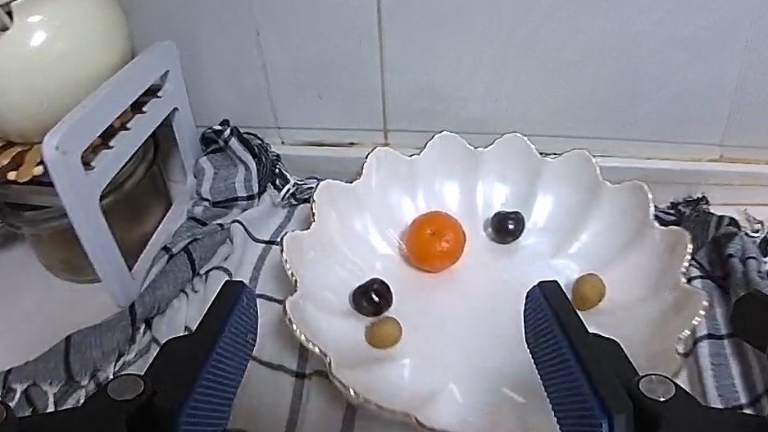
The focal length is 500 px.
Of the white scalloped bowl at (457, 373) and the orange fruit at (434, 236), nearest the camera position is the white scalloped bowl.
Measured across, the orange fruit at (434, 236) comes to 2 inches.
